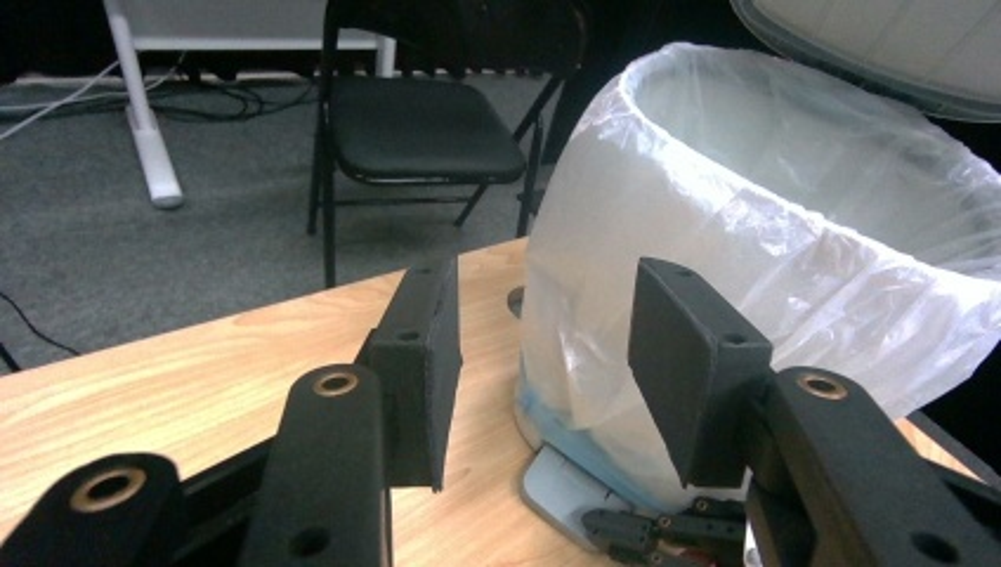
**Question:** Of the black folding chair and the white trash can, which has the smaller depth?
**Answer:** the white trash can

